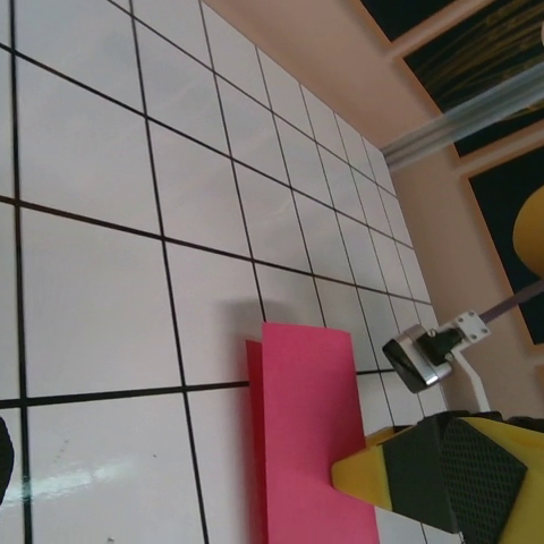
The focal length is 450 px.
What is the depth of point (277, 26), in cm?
55.2
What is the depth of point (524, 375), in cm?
69.6
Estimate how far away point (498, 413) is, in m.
0.27
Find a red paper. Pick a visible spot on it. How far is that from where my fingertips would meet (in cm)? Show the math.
Where the fingertips would meet: pixel (226, 437), depth ≈ 9.4 cm
Red paper: pixel (304, 390), depth ≈ 30.3 cm
Ahead = object depth − fingertip depth = 30.3 − 9.4 = 20.9 cm
Right of the fingertips ≈ 5.6 cm
Down from the fingertips ≈ 4.4 cm
Distance = √(ahead² + right² + down²) = √(20.9² + 5.6² + 4.4²) = 22.1 cm
